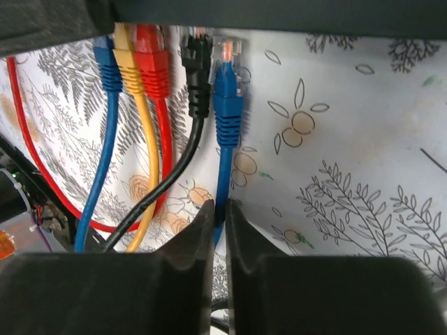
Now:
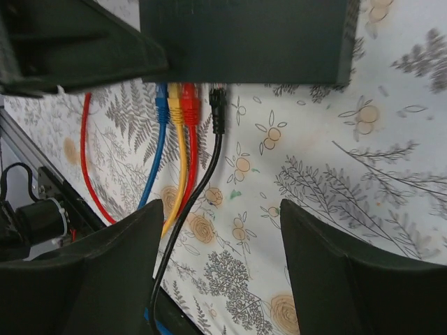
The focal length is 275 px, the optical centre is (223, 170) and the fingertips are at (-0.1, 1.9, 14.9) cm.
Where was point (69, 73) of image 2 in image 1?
out of view
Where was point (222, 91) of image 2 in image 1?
[205, 42]
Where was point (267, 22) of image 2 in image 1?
out of view
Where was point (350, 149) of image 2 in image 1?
out of view
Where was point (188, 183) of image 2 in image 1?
[163, 175]
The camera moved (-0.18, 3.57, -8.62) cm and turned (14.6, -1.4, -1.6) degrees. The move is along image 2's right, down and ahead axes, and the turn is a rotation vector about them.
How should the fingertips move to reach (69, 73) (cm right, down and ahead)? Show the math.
In image 1: out of view, so can't triangulate
Estimated depth ≈ 16.1 cm
Right of the camera = (x - centre x) × depth / focal length = (69 - 223) × 16.1 / 275 = -9.0 cm
Down from the camera = (y - centre y) × depth / focal length = (73 - 170) × 16.1 / 275 = -5.7 cm
Offset = (right, down, depth) - fingertips = (-9.0, -5.7, 16.1) - (-0.1, 1.9, 14.9) = (-8.9, -7.6, 1.2) cm
Between the fingers? no
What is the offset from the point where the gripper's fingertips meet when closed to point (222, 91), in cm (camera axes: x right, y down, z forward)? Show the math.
In image 1: (205, 42)
Lens distortion: small
With the camera's turn undone = (205, 42) rotated by (-14.6, 1.4, 1.6) degrees = (215, 119)
Shift in y = 119 - 91 = 28 px
Pixels from centre = 119 - 170 = -51 px
Depth = (focal length × move down - pixels from centre × move ahead) / shift = (275 × 3.57 - (-51) × (-8.62)) / 28 = (981.75 - 439.62) / 28 = 542.13 / 28 = 19.4 cm
Right of the camera = (x - centre x) × depth / focal length = (222 - 223) × 19.4 / 275 = -0.1 cm
Down from the camera = (y - centre y) × depth / focal length = (91 - 170) × 19.4 / 275 = -5.6 cm
Offset = (right, down, depth) - fingertips = (-0.1, -5.6, 19.4) - (-0.1, 1.9, 14.9) = (0.0, -7.5, 4.5) cm
Between the fingers? no
